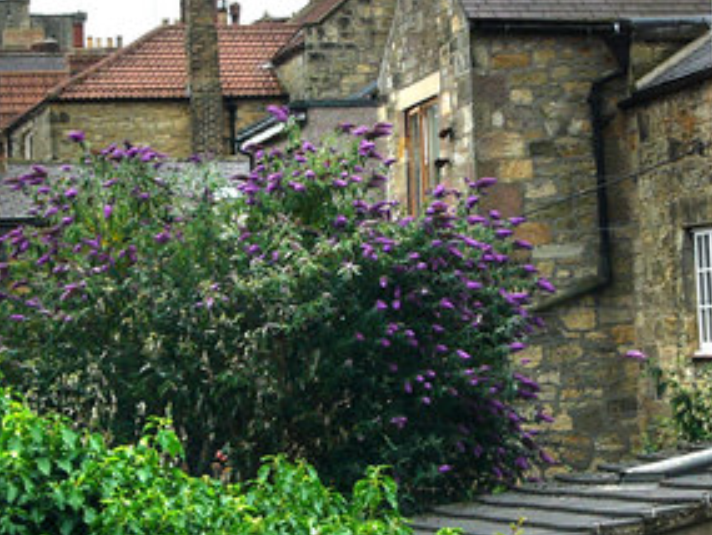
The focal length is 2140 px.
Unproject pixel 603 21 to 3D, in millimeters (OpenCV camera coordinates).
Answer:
(2855, -2839, 24711)

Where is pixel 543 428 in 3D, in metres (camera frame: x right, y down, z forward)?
(2.07, 1.78, 23.94)

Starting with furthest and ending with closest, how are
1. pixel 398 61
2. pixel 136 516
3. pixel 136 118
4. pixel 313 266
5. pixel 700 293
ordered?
pixel 136 118 > pixel 398 61 > pixel 700 293 > pixel 313 266 > pixel 136 516

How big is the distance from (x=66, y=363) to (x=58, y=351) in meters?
0.21

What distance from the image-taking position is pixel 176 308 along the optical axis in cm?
1724

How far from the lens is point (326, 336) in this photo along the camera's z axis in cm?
1738

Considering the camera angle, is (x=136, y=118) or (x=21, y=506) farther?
(x=136, y=118)

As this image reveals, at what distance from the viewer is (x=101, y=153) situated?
19.4m

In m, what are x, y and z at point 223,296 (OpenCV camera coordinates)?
(-1.05, 0.23, 17.04)

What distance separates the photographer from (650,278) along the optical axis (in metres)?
24.3

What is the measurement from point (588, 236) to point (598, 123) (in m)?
1.31

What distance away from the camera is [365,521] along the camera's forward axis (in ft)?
38.4

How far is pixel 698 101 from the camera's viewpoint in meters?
22.7

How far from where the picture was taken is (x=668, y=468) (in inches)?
574

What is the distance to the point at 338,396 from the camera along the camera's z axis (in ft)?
57.7

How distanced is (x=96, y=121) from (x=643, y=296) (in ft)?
69.4

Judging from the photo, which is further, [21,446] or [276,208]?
[276,208]

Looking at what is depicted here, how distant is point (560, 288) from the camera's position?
24790 millimetres

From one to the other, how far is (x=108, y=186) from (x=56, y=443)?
805 centimetres

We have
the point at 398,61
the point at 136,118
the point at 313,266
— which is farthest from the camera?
the point at 136,118

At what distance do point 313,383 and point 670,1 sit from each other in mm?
9863

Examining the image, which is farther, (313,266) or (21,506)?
(313,266)

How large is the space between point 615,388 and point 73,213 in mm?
8544
